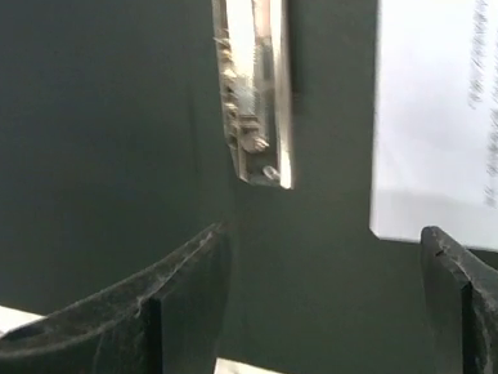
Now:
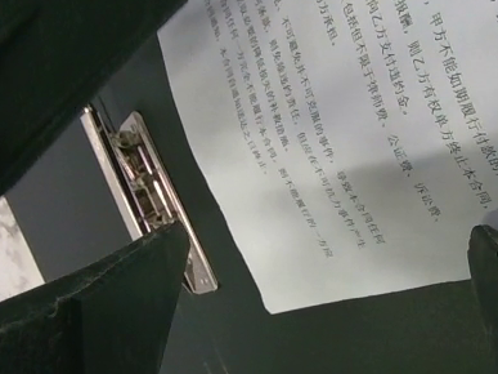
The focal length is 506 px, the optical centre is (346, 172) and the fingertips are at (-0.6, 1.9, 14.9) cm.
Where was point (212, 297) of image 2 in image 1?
[271, 193]
